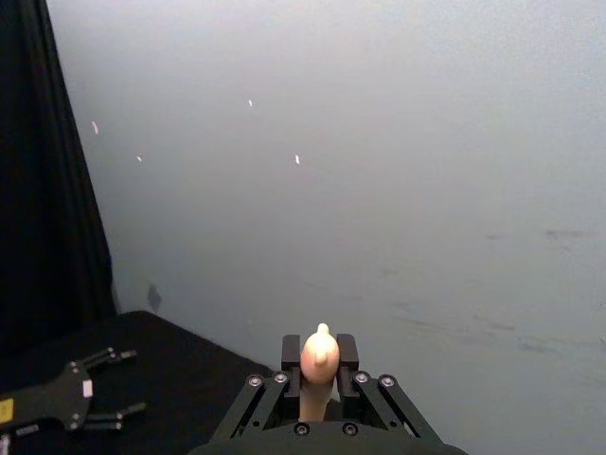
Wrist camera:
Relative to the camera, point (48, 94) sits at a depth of 0.881 metres.
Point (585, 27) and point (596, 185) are 0.125 metres apart.
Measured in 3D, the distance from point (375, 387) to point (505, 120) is 0.306 metres.
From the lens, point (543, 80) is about 0.316 metres away.
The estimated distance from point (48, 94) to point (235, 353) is 0.753 metres.
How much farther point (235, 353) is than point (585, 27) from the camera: 0.413 metres.
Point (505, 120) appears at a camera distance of 0.340 metres.
